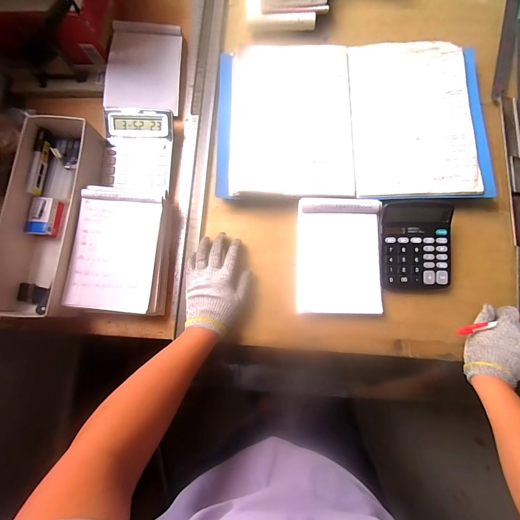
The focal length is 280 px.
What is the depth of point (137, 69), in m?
0.57
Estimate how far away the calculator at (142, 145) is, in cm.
54.2
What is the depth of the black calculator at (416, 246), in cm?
47.8
